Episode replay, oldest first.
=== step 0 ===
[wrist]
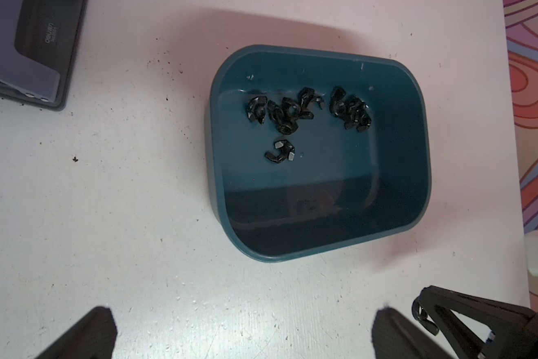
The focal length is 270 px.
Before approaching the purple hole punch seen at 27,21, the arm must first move sixteen centimetres left and nine centimetres up.
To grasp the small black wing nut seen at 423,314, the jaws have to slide right.
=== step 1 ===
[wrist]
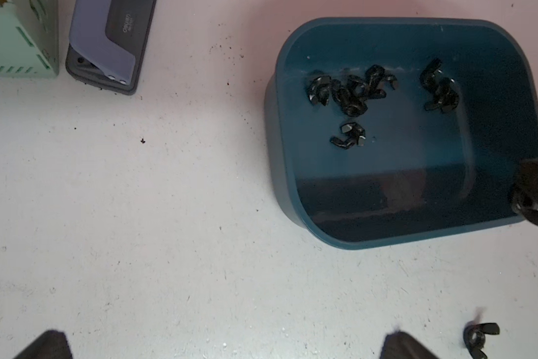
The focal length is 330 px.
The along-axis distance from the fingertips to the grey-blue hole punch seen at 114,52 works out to nineteen centimetres.
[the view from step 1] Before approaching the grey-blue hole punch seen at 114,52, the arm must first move eight centimetres left and five centimetres up.
